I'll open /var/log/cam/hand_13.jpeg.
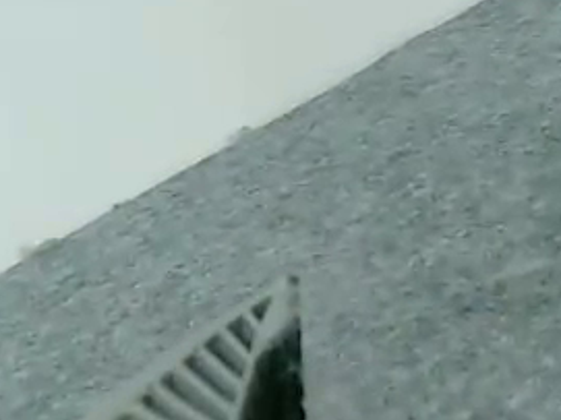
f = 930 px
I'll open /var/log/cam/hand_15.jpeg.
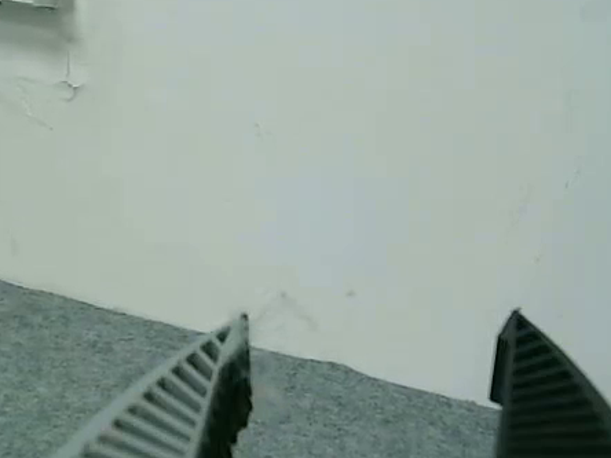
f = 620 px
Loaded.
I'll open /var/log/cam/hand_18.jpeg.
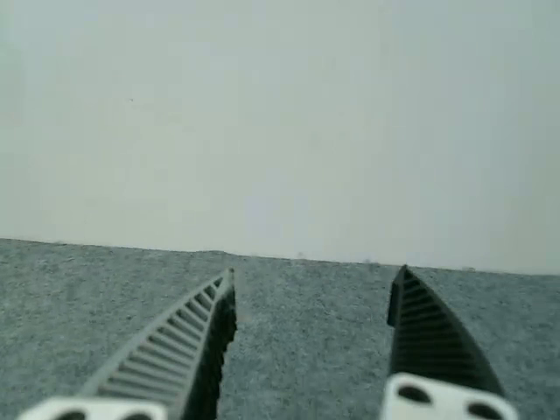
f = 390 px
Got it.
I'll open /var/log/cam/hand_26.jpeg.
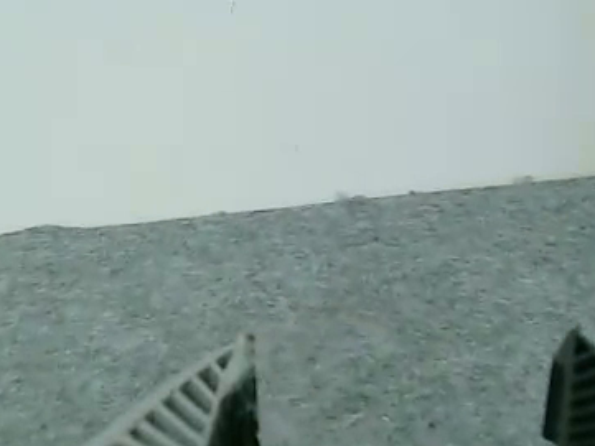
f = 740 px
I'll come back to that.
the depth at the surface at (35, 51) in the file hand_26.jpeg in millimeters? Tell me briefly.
Roughly 388 mm from the viewpoint.
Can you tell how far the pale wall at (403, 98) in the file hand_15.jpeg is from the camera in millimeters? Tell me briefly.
It's about 416 mm away.
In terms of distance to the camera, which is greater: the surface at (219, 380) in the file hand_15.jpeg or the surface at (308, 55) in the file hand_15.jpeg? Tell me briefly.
It's the surface at (308, 55) in the file hand_15.jpeg.
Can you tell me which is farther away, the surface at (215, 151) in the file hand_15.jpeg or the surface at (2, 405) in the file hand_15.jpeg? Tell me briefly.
That would be the surface at (215, 151) in the file hand_15.jpeg.
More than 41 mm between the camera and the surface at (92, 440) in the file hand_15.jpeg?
yes
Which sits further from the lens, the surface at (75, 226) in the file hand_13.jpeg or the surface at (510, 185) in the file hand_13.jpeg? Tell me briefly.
My answer is the surface at (75, 226) in the file hand_13.jpeg.
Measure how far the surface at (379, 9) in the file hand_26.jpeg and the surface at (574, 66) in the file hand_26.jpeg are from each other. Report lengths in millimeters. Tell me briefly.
About 120 mm apart.
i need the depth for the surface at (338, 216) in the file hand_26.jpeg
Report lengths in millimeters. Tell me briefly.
Roughly 434 mm.
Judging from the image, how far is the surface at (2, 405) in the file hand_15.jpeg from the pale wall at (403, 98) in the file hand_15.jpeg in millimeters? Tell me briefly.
I'd say 317 mm.
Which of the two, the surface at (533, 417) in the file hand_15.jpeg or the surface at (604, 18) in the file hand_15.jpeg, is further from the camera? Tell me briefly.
The surface at (604, 18) in the file hand_15.jpeg sits farther back.
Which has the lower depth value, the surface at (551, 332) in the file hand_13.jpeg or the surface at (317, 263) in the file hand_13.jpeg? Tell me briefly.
The surface at (551, 332) in the file hand_13.jpeg.
